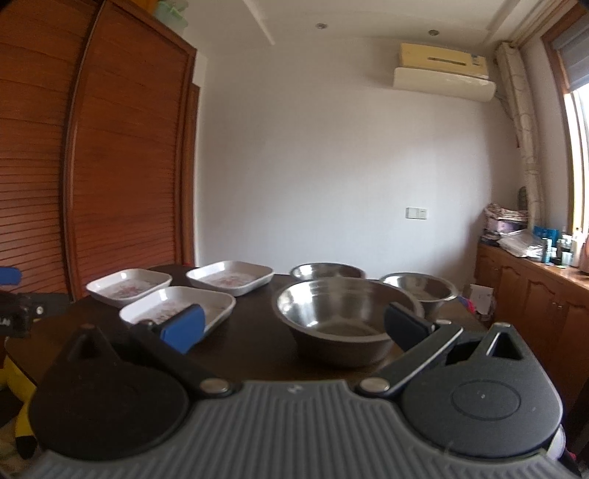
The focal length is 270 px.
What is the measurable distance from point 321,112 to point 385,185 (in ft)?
2.51

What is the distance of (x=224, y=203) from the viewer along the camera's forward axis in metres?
2.26

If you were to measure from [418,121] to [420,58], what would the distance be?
533 millimetres

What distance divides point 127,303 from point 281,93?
7.046 ft

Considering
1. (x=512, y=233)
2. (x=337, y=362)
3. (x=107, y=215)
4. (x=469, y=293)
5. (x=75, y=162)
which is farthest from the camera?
(x=469, y=293)

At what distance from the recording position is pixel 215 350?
26.9cm

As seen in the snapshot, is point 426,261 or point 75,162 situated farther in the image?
point 426,261

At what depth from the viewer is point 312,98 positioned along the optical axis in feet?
6.46

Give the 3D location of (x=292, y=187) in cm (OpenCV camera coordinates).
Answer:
(-5.5, -44.0, 211.1)

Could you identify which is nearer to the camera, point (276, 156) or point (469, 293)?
point (469, 293)

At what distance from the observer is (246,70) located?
80.59 inches

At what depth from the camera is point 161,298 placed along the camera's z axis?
0.37 m

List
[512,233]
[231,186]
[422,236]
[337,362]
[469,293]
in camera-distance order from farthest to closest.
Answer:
[231,186] > [422,236] > [469,293] > [512,233] > [337,362]

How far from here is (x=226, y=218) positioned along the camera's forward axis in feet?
7.47

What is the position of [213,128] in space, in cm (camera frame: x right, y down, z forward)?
(-77.1, -102.4, 218.7)

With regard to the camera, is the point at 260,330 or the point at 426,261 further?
the point at 426,261

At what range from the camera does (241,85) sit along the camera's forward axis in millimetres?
2075

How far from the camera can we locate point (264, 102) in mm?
2055

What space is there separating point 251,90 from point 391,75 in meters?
1.19

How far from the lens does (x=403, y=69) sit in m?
1.54

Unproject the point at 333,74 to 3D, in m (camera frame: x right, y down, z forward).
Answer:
(0.272, -1.374, 1.900)

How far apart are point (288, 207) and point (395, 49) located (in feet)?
5.41

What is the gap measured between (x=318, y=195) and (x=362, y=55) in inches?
49.96
